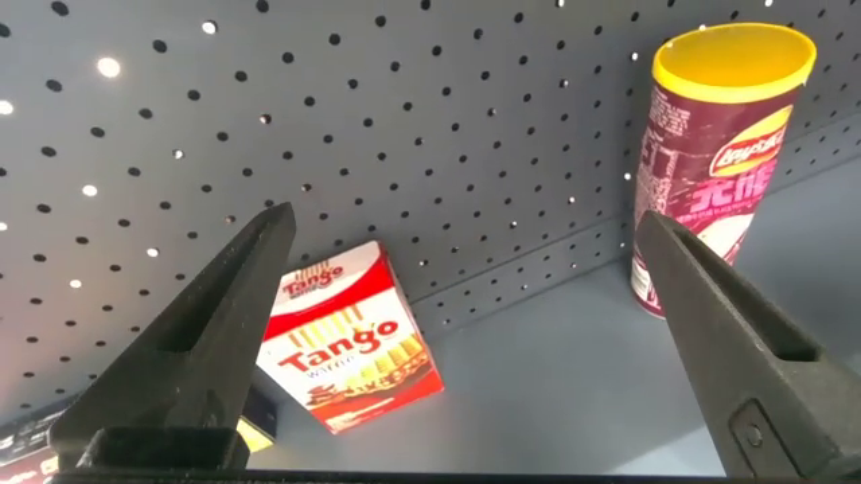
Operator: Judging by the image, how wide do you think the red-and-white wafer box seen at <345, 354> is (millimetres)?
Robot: 101 mm
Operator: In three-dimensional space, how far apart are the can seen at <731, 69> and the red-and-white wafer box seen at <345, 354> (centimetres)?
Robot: 27.7 cm
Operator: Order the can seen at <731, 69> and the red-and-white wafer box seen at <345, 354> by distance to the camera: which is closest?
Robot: The can
